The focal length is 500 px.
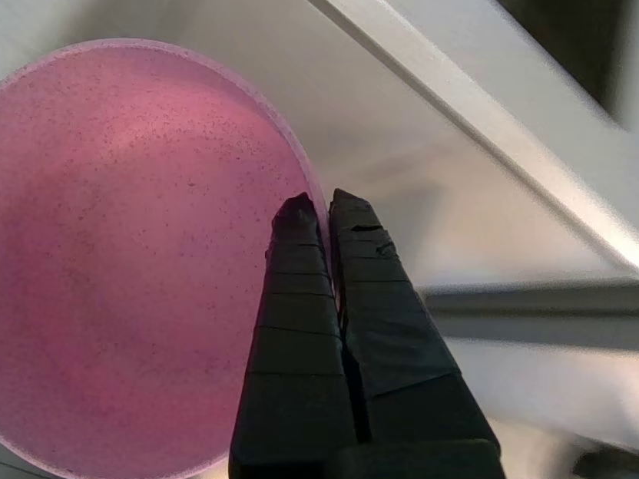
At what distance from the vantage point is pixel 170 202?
17.0cm

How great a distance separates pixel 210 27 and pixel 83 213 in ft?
1.33

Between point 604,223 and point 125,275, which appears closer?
point 125,275

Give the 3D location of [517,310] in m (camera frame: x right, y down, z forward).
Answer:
(0.333, 0.121, 0.876)

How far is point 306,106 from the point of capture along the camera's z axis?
579 mm

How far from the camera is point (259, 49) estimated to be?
0.52 meters

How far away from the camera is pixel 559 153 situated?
0.49 meters

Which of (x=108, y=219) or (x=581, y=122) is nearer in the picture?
(x=108, y=219)

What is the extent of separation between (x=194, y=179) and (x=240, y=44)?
1.301ft

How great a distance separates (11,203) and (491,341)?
853mm

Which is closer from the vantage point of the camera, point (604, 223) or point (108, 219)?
point (108, 219)

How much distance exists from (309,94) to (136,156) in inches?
16.45

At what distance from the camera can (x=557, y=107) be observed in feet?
1.64

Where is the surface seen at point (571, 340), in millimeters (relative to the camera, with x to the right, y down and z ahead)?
(376, 152, 779)

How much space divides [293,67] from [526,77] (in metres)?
0.23

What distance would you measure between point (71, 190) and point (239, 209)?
0.190ft

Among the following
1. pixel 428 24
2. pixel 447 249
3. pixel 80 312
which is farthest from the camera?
pixel 447 249

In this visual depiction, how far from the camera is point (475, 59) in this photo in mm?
442

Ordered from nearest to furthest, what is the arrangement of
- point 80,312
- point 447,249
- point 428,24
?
1. point 80,312
2. point 428,24
3. point 447,249

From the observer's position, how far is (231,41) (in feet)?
1.70

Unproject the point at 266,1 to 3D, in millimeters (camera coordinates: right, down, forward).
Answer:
(-50, -219, 451)

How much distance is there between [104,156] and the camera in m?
0.17

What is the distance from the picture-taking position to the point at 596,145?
526mm
